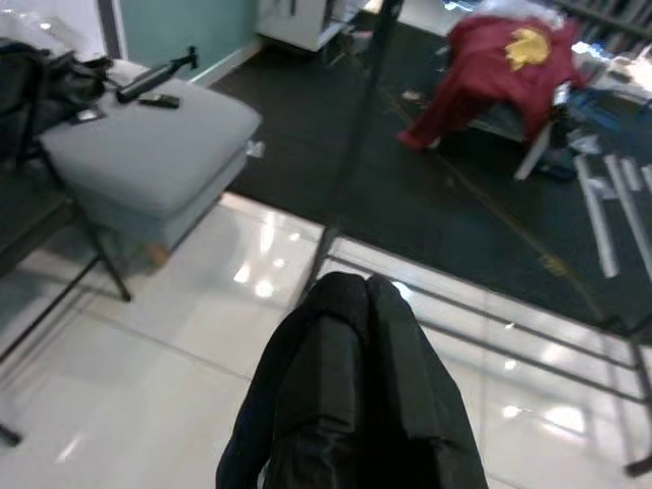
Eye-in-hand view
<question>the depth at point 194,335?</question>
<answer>103.3 centimeters</answer>
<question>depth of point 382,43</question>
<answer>70.7 centimeters</answer>
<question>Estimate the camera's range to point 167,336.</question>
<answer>101.7 centimeters</answer>
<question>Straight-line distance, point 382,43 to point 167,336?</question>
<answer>81.6 centimeters</answer>
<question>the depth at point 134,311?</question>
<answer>104.2 centimeters</answer>
